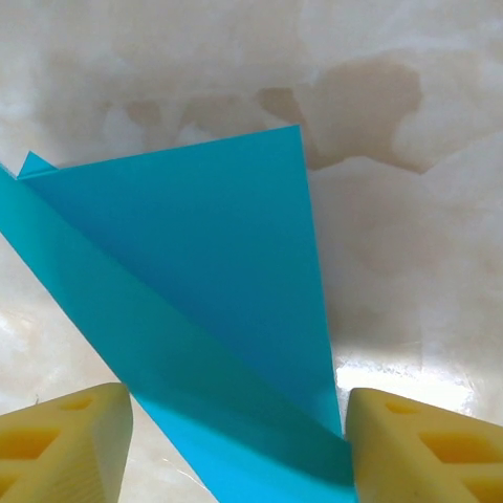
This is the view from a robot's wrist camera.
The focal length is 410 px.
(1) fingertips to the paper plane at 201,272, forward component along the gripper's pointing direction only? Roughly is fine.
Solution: Approximately 2 cm.
